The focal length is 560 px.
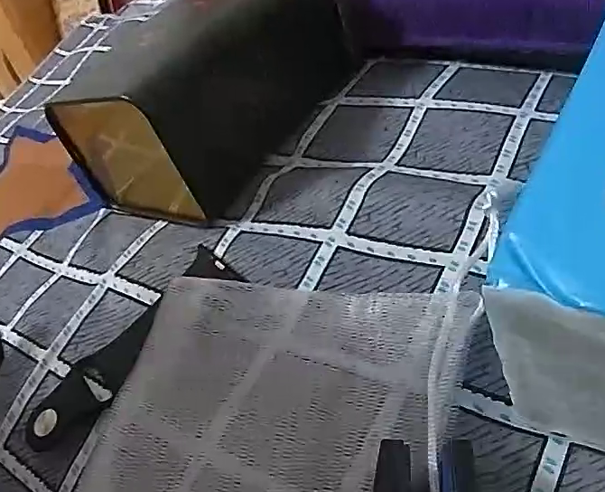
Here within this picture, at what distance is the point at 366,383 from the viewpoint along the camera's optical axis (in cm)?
14.1

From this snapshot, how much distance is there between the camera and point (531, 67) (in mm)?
215

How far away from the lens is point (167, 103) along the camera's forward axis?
182 millimetres

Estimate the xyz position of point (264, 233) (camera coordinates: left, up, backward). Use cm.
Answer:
(1.4, 0.4, -19.7)

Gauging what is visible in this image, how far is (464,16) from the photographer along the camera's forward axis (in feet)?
0.707

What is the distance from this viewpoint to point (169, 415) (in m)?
0.157

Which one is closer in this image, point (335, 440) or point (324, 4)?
point (335, 440)

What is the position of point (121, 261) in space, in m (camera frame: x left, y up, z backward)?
(0.074, -0.005, -0.218)

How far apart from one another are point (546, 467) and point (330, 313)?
7.6 centimetres

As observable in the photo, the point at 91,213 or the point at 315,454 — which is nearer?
the point at 315,454

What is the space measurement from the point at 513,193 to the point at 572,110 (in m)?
0.065

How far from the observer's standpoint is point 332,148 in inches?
8.66

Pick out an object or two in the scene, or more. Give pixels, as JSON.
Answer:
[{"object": "mesh bag", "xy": [270, 415]}]

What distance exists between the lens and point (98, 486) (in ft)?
0.490

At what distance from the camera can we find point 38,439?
16.9 cm

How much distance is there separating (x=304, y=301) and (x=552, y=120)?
0.112m

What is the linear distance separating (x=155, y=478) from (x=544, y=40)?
0.692ft

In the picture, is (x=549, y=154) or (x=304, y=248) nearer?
(x=549, y=154)
